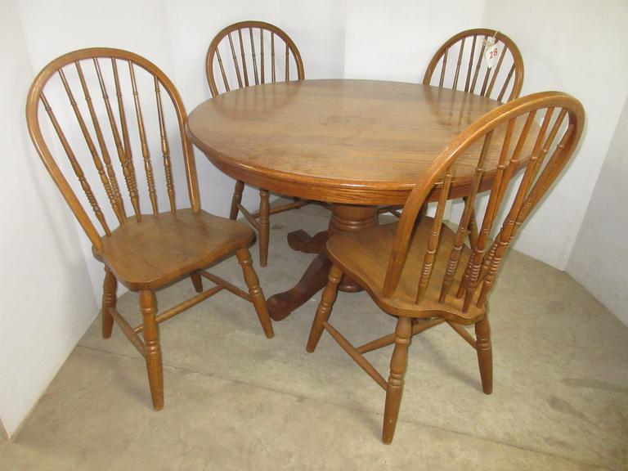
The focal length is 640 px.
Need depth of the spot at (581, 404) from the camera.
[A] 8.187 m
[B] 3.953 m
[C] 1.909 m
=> C
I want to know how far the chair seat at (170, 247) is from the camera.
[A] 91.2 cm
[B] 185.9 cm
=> B
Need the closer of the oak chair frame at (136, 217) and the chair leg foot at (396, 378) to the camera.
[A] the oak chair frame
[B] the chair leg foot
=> B
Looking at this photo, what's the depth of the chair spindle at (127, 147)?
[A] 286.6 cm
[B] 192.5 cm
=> B
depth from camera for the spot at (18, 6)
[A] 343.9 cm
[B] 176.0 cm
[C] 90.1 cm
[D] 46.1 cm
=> B
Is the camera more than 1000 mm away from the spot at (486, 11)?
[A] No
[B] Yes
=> B
